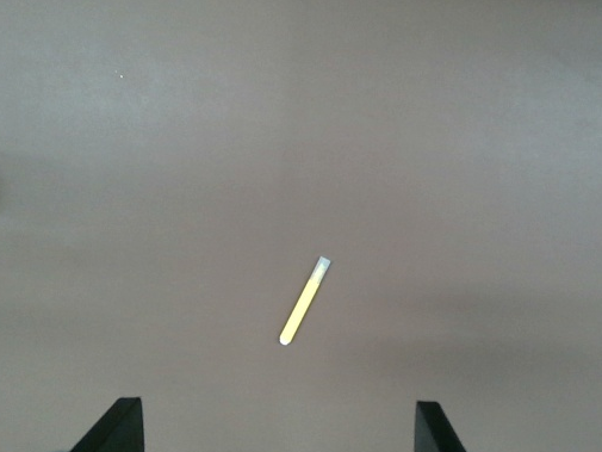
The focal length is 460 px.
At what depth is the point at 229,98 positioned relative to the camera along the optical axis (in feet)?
1.979

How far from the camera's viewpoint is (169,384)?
64.9 centimetres

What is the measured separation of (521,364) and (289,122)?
47.1cm

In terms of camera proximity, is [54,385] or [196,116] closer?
[196,116]

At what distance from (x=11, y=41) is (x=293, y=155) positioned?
1.259ft

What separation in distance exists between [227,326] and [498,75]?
1.618ft

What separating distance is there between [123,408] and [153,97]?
0.532m

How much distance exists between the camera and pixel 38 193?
619 millimetres

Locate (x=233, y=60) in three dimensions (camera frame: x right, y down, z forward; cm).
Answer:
(-8.6, -21.1, 59.8)

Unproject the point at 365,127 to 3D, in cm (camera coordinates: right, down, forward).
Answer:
(8.4, -12.9, 60.6)

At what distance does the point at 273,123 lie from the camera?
23.87 inches

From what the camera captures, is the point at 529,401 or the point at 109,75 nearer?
the point at 109,75

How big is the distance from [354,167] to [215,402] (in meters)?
0.384

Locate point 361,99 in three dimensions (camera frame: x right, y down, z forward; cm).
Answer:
(7.9, -16.4, 60.2)

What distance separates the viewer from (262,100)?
603mm

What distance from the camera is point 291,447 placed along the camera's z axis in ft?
2.164

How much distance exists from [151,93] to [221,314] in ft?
1.000

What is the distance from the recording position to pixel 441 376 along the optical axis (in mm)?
645

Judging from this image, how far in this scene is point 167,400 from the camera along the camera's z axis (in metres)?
0.652

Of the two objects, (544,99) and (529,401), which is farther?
(529,401)

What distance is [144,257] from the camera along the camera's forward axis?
62.8 centimetres
